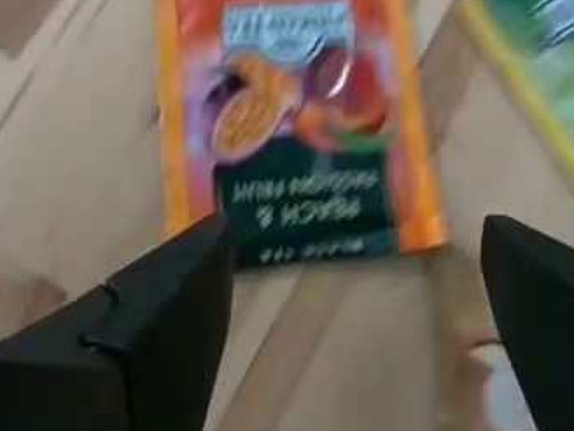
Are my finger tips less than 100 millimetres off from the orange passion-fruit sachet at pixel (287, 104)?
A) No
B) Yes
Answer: B
